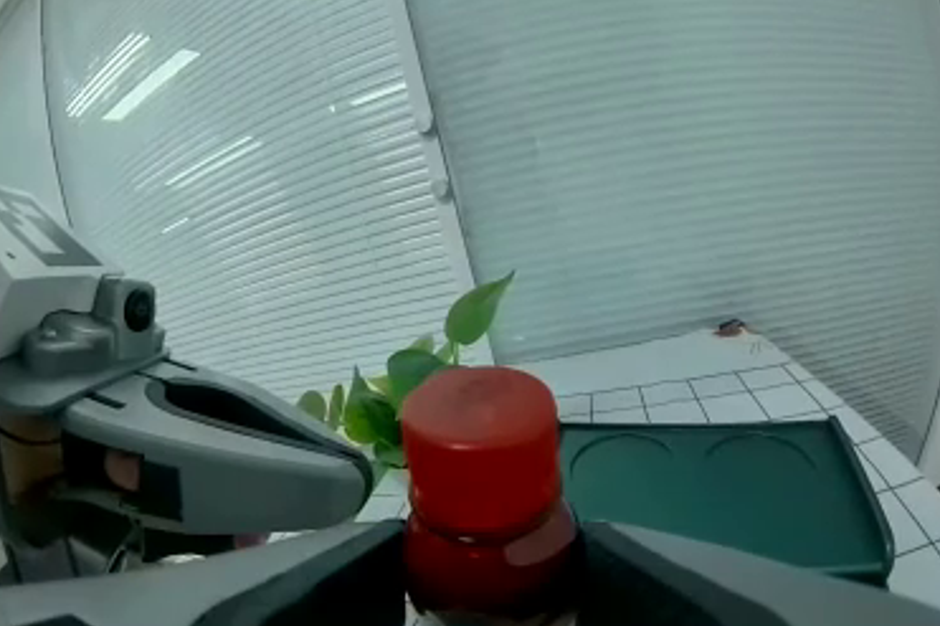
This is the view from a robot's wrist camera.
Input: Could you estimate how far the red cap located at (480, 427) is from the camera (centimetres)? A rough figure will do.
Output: Around 8 cm.
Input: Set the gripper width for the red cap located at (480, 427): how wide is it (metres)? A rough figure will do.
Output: Close to 0.03 m.
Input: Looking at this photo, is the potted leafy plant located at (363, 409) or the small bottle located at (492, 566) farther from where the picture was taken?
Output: The potted leafy plant, by depth.
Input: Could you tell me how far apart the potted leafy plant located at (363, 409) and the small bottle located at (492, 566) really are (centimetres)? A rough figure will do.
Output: Looks like 28 cm.
